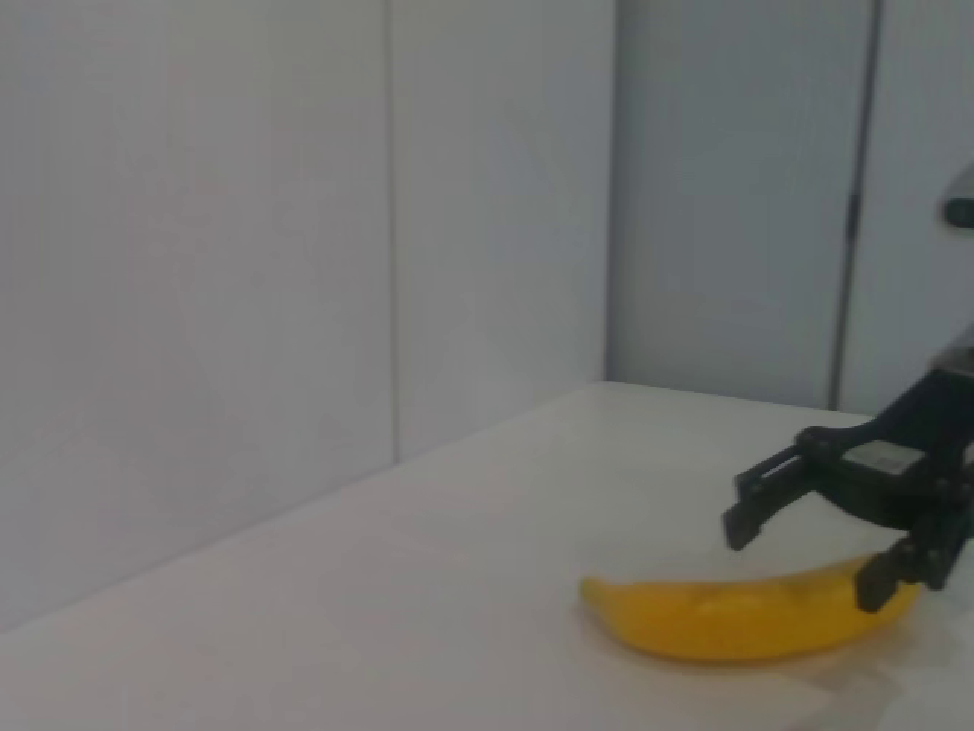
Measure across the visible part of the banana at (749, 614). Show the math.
Real size ≈ 16.4 cm
Endpoints: (602, 625), (909, 604)
Size in pixels = sqrt((909 - 602)^2 + (625 - 604)^2) = 308 px
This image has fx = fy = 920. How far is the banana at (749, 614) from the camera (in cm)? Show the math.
Distance = focal length * real size / size in pixels = 920 * 16.4 / 308 = 49.0 cm
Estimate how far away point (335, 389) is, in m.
0.67
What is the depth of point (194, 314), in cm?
55.6
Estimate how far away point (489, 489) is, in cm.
68.7
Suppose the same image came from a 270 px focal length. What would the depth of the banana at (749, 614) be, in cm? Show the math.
Distance = focal length * real size / size in pixels = 270 * 16.4 / 308 = 14.4 cm
